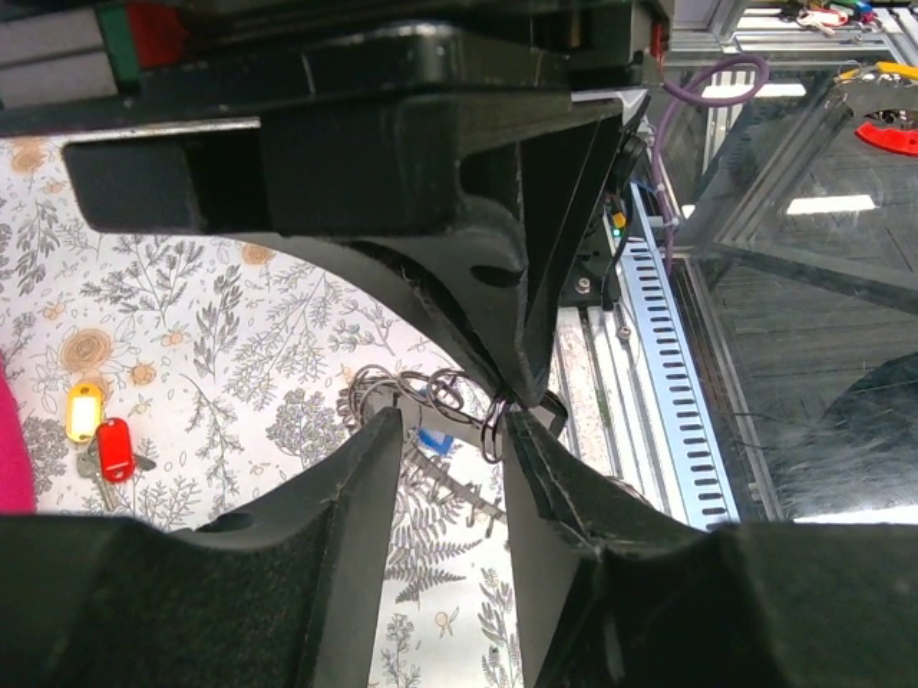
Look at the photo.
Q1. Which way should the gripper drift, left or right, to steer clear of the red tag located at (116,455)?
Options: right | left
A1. right

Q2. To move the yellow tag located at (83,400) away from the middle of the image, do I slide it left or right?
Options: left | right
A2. left

